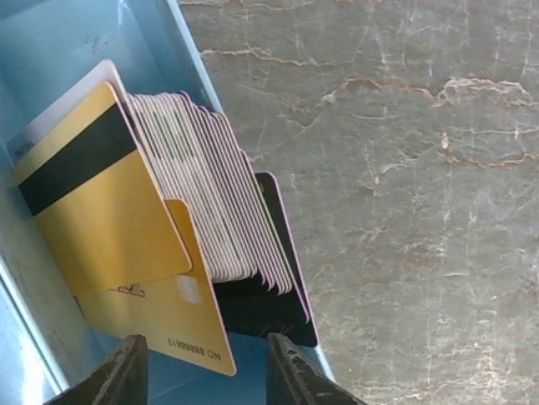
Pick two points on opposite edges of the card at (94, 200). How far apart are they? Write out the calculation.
Physical size ≈ 5.4 cm
Edge pixels: (59, 123), (131, 282)
Size in the image = sqrt((131 - 59)^2 + (282 - 123)^2) = 175 px
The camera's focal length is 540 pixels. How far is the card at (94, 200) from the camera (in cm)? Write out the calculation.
Distance = focal length * physical size / size in the image = 540 * 5.4 / 175 = 16.7 cm
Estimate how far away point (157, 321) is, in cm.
16.9
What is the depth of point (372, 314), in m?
0.238
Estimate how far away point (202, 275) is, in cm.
14.4
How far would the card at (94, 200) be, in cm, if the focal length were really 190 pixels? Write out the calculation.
Distance = focal length * physical size / size in the image = 190 * 5.4 / 175 = 5.9 cm
